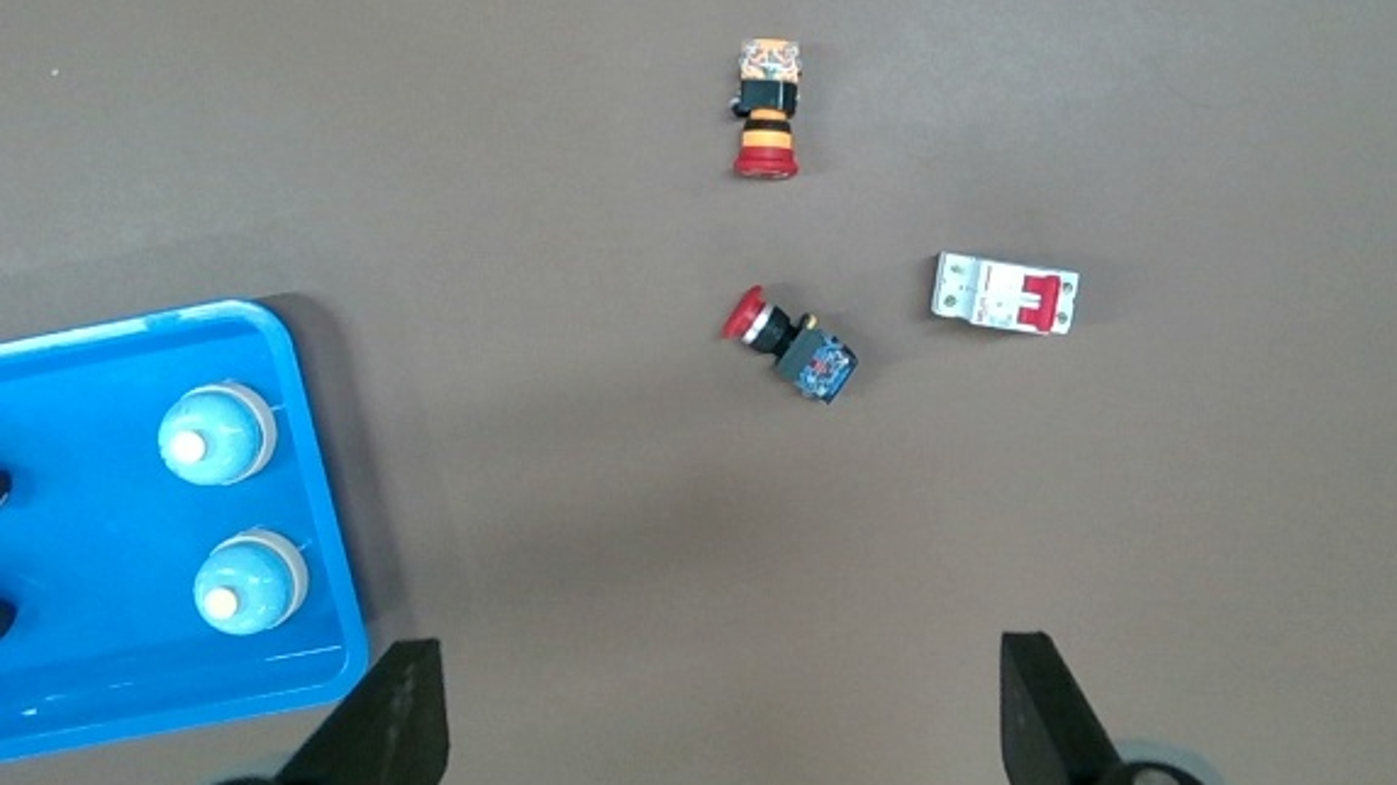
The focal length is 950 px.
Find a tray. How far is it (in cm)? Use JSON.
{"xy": [110, 657], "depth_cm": 62.2}
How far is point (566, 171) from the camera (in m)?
0.582
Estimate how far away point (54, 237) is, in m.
0.598
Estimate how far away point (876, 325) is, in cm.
58.6
